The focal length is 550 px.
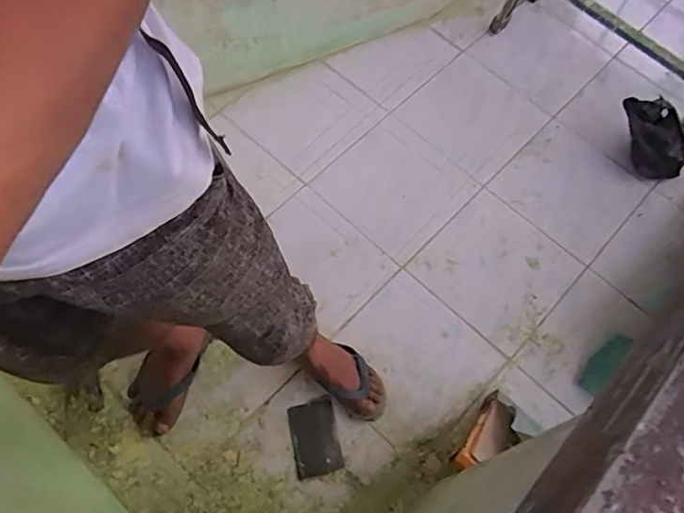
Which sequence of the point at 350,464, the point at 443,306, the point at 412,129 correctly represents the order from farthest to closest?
the point at 412,129, the point at 443,306, the point at 350,464

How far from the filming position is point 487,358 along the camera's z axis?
111.4 centimetres

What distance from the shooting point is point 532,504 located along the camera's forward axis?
0.227 metres

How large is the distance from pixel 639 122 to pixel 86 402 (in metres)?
1.256

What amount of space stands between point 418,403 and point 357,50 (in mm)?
899

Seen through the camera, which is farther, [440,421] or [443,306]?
[443,306]

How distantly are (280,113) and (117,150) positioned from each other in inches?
43.68

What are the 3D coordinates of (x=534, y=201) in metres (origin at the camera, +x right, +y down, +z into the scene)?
(0.444, -0.126, 1.262)

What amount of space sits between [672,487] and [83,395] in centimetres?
108.6

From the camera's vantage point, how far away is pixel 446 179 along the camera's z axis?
131.1 cm

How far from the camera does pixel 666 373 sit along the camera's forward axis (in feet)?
0.640

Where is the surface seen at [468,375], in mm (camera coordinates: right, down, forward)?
(256, 241, 1099)

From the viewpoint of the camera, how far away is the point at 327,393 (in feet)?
3.512

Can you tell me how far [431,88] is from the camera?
1403mm

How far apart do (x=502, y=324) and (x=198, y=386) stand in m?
0.634

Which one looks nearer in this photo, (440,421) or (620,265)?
(440,421)

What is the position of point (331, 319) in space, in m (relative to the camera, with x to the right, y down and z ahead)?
(-0.022, 0.133, 1.151)

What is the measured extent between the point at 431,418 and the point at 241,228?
27.17 inches

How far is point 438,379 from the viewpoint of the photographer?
43.09 inches

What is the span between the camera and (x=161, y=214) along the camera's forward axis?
1.489ft

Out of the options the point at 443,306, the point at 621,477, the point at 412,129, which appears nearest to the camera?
the point at 621,477

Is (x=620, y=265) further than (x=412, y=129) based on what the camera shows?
No

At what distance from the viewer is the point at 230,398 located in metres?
1.077
